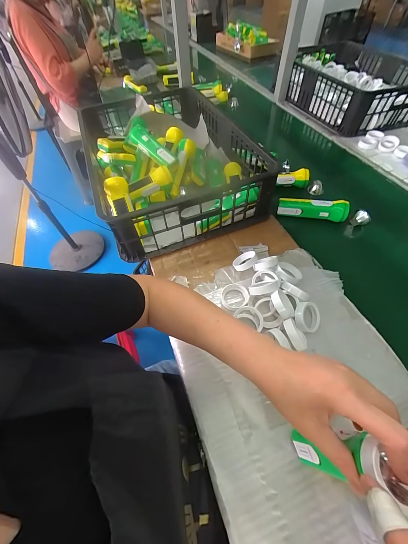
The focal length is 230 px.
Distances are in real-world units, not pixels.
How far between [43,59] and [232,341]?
1.622 meters

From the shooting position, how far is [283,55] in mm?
942

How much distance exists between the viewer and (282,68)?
0.978 m

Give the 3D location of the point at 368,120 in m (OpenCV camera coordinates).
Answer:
(0.574, -0.531, 0.787)

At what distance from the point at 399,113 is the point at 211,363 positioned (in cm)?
108.1

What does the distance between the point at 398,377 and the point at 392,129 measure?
937 mm

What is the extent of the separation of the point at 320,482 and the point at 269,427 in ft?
0.272

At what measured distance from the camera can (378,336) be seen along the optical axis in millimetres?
390

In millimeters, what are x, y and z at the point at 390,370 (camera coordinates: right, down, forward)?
(303, 161, 366)

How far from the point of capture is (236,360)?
0.855 ft

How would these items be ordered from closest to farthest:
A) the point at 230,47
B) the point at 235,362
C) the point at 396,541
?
the point at 396,541, the point at 235,362, the point at 230,47

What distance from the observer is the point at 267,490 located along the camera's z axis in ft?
0.951

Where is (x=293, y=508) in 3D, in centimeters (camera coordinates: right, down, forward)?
(11.2, 29.6, 28.1)

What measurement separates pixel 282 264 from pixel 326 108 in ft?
2.567

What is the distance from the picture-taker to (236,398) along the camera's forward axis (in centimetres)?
35.1

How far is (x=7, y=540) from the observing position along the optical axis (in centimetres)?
13.2

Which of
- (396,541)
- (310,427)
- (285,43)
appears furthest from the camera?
(285,43)

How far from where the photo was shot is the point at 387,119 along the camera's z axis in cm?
80.7

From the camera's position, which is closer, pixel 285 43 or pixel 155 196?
pixel 155 196

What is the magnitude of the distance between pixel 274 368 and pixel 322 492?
0.209 m

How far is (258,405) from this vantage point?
0.347 m

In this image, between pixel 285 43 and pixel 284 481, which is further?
pixel 285 43
